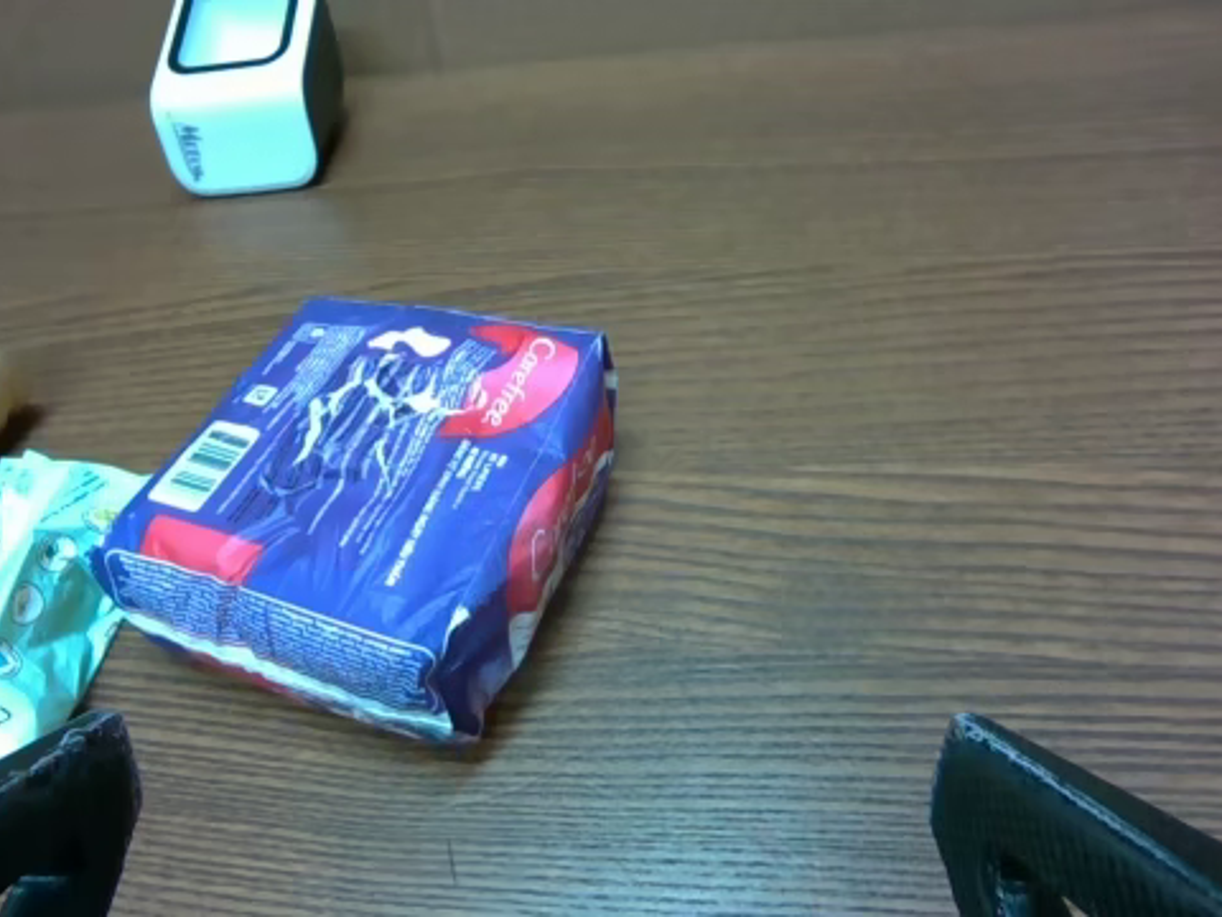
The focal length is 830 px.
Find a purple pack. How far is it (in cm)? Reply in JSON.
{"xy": [342, 546], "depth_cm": 21.6}
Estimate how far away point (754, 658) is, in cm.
24.1
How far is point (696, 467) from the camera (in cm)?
29.3
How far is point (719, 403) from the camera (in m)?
0.314
